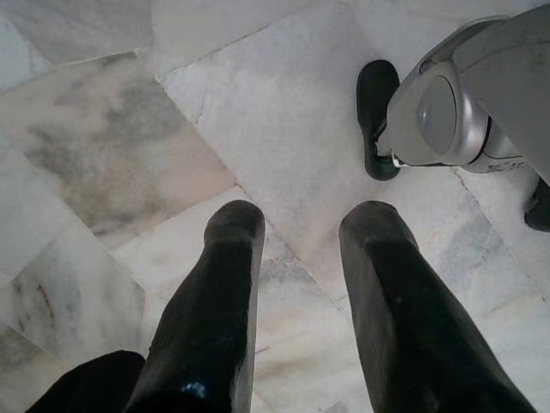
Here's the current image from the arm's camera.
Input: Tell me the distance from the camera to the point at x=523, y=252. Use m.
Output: Approx. 0.606m
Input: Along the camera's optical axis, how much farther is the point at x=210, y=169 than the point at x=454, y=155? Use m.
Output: Approx. 0.359m
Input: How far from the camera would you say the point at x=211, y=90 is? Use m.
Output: Approx. 0.562m
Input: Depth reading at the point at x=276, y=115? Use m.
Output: Approx. 0.566m
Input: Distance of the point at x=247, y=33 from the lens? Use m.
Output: Approx. 0.535m
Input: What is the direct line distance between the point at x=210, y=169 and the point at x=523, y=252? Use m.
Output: Approx. 0.576m
